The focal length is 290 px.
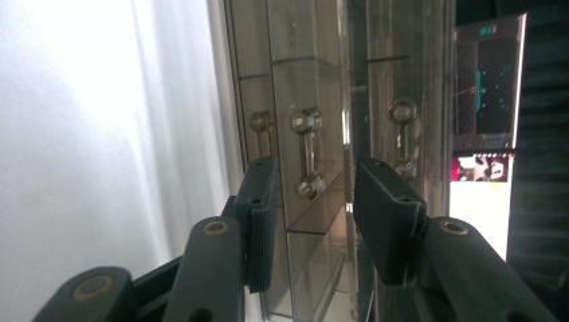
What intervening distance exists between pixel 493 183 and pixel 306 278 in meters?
1.64

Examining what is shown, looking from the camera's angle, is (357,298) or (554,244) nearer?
(357,298)

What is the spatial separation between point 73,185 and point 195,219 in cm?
5.7

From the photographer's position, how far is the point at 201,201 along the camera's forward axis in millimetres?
139

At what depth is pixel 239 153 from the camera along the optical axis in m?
0.16

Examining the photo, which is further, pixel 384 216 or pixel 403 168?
pixel 403 168

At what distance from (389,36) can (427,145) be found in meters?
0.05

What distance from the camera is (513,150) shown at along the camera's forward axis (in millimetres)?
1282

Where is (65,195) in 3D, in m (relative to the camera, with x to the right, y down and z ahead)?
(-0.063, 0.010, 0.084)

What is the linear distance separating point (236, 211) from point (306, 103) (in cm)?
7.0

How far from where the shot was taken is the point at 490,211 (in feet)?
4.84

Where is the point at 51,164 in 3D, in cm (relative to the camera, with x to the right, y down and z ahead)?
(-6.5, 0.1, 8.1)

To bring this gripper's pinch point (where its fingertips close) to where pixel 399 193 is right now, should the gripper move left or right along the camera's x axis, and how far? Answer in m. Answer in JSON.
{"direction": "right", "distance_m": 0.021}

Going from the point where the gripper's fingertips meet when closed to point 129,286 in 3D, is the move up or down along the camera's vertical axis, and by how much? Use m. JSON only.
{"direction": "down", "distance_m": 0.017}

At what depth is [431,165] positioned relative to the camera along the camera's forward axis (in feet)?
0.38

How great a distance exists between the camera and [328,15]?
11.5 centimetres

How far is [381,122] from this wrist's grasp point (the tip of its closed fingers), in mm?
36

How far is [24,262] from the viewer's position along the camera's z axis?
7.5 centimetres

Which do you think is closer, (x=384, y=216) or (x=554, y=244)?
(x=384, y=216)

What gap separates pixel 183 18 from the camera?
127mm

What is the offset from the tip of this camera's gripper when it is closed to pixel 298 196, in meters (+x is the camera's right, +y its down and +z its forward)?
(-0.002, 0.011, 0.033)

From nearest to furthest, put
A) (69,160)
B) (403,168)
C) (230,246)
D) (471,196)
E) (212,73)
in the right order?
(230,246) < (69,160) < (403,168) < (212,73) < (471,196)

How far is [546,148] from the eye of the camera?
56.73 inches

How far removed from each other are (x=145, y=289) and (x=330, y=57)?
0.10 metres

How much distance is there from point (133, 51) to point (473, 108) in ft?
4.71

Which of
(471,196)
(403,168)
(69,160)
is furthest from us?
(471,196)

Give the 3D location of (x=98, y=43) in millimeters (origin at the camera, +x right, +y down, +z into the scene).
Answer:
(-59, -37, 92)
